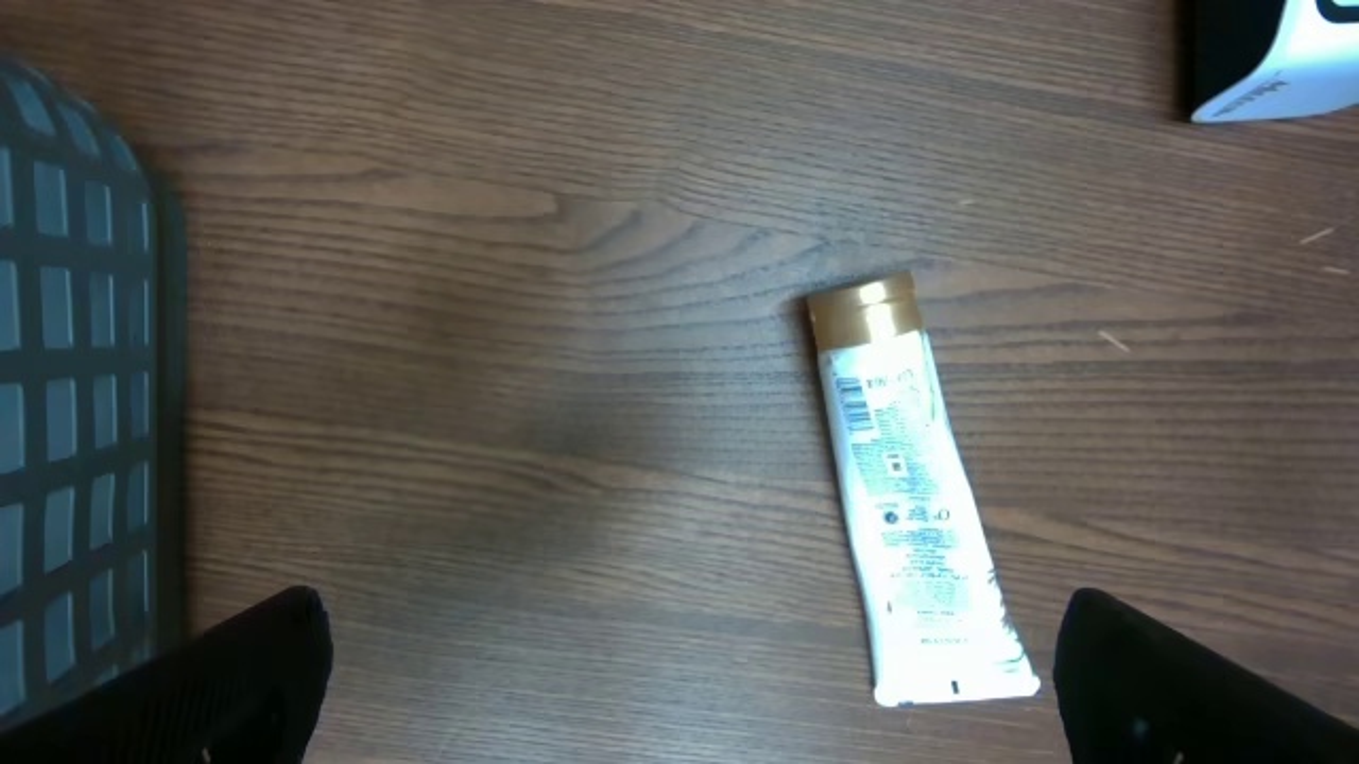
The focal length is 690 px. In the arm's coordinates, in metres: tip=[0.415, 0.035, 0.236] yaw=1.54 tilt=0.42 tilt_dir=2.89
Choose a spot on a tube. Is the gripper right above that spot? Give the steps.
Tube: pixel (950, 658)
Spot straight below the gripper: (633, 432)
Error right in the picture ≈ 0.146 m
Error up in the picture ≈ -0.102 m
Picture right, in the arm's axes = (cos(yaw), sin(yaw)) = (cos(1.54), sin(1.54)) = (0.031, 1.000)
Picture up, in the arm's axes = (-sin(yaw), cos(yaw)) = (-1.000, 0.031)
Move = error right × picture right + error up × picture up = 0.146 × (0.031, 1.000) + (-0.102) × (-1.000, 0.031) = (0.107, 0.143) m
Target = tip + move = (0.415, 0.035) + (0.107, 0.143) = (0.522, 0.178) m
Length of the move = √(0.107² + 0.143²) = 0.179 m
Lined up (within 0.02 m)? 0.179 ≥ 0.02, so no
